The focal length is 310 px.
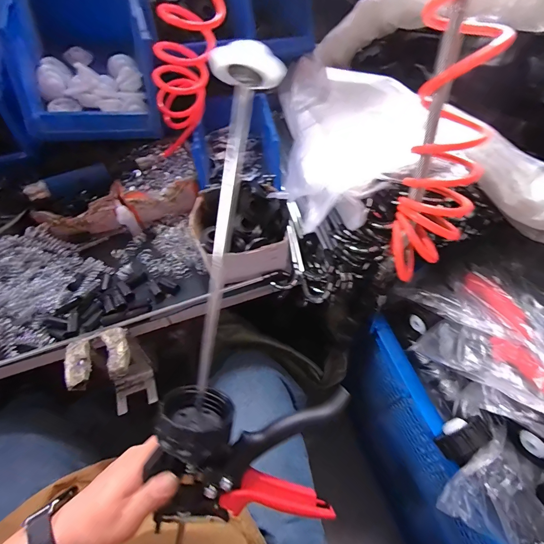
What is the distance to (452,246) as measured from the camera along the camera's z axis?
21.88 inches

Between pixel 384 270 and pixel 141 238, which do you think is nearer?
pixel 384 270

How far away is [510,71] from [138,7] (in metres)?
0.62

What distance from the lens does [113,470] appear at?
29.6 cm

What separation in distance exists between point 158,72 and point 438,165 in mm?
454

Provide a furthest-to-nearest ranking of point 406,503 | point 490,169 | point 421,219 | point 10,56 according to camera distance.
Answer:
point 406,503
point 10,56
point 490,169
point 421,219

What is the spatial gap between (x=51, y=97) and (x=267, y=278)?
0.48 m

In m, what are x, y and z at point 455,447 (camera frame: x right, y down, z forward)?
(0.231, 0.220, 0.392)

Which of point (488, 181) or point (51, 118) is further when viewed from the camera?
point (51, 118)

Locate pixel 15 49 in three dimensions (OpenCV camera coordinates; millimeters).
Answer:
(-369, -320, 449)

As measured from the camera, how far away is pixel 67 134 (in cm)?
49.0

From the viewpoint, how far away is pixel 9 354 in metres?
0.43

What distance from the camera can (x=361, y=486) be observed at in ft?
2.47

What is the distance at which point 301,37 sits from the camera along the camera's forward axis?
73.9 centimetres

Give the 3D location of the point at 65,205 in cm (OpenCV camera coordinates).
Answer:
(-36.2, -11.7, 54.6)

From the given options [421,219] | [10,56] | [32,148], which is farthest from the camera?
[32,148]

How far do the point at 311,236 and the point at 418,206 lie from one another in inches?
7.66

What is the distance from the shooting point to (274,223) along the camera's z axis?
48.9cm

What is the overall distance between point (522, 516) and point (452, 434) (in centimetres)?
9.6

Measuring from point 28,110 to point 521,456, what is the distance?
2.822ft

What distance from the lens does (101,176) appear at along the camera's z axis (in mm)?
543

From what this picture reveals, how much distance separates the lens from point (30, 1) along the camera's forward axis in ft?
1.83
